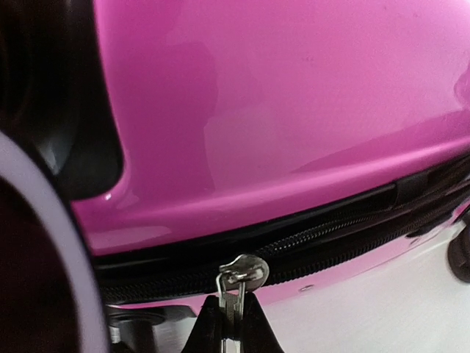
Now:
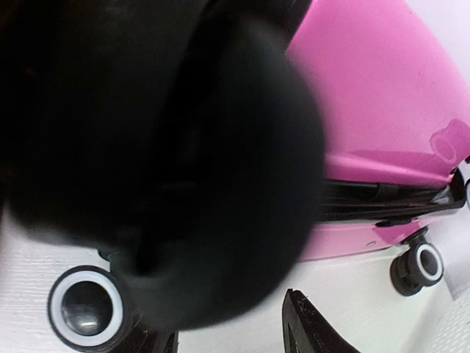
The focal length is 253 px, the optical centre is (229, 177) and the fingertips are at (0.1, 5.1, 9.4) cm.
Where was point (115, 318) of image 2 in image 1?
out of view
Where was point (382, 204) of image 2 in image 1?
[409, 208]
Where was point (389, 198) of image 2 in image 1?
[416, 191]
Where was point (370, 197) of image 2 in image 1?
[389, 203]
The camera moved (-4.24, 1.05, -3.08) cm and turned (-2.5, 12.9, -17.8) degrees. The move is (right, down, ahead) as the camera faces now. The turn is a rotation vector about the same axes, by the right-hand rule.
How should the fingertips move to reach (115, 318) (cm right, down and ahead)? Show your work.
Same point in image 1: out of view, so can't triangulate
Depth ≈ 11.7 cm
Right of the camera ≈ -6.4 cm
Down from the camera ≈ 7.9 cm
Offset = (right, down, depth) − fingertips = (-6.4, 7.9, 11.7) − (0.1, 5.1, 9.4) = (-6.5, 2.8, 2.3) cm
Is that point where the fingertips would close? no
